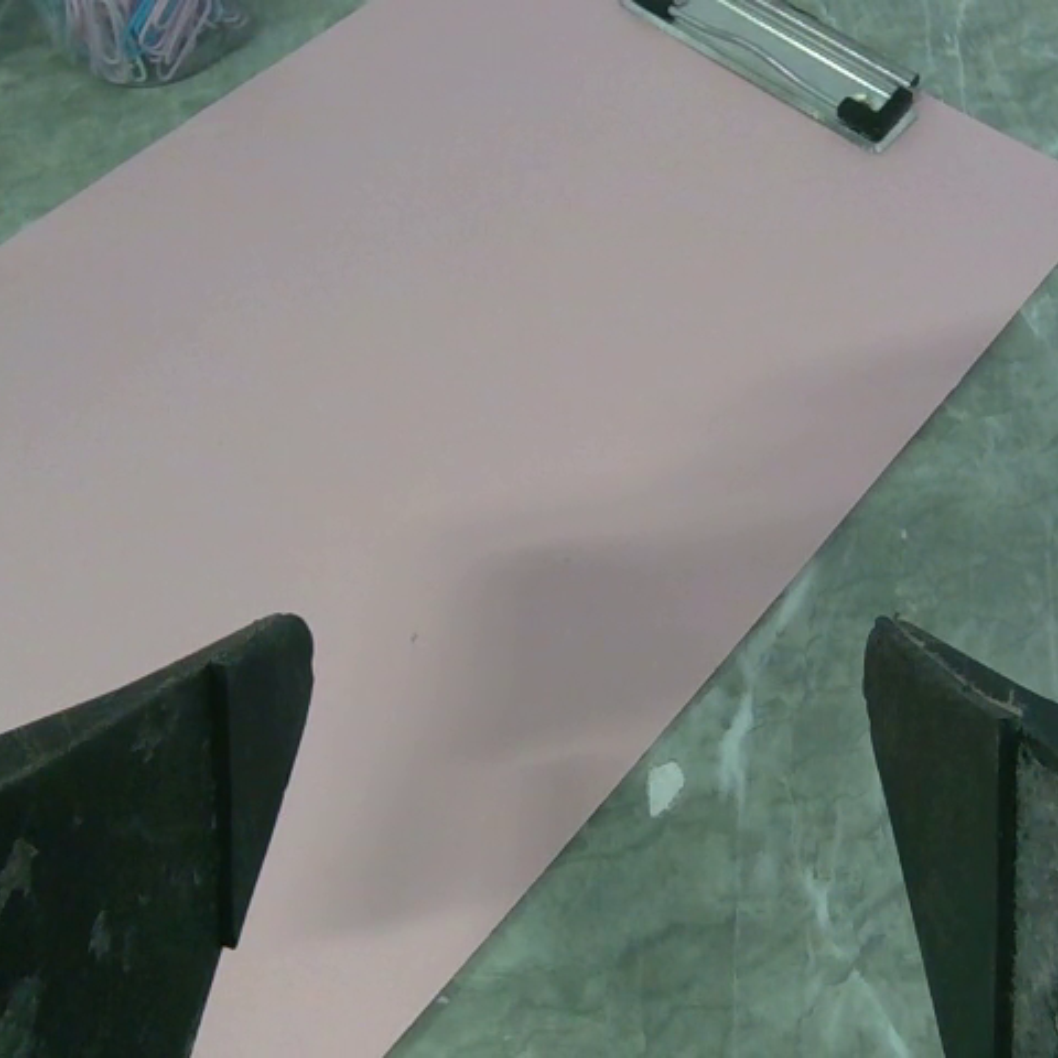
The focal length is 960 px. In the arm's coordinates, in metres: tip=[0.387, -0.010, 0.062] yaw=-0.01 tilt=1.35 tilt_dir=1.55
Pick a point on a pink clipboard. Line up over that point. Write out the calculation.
Pink clipboard: pixel (457, 369)
Spot straight below the gripper: (588, 738)
Error right in the image ≈ -0.034 m
Error up in the image ≈ 0.092 m
Image right, in the arm's axes = (cos(yaw), sin(yaw)) = (cos(-0.01), sin(-0.01)) = (1.000, -0.010)
Image up, in the arm's axes = (-sin(yaw), cos(yaw)) = (0.010, 1.000)
Move = error right × image right + error up × image up = -0.034 × (1.000, -0.010) + 0.092 × (0.010, 1.000) = (-0.033, 0.092) m
Target = tip + move = (0.387, -0.010) + (-0.033, 0.092) = (0.354, 0.082) m
Length of the move = √((-0.033)² + 0.092²) = 0.098 m
Already lined up (within 0.02 m)? 0.098 ≥ 0.02, so no
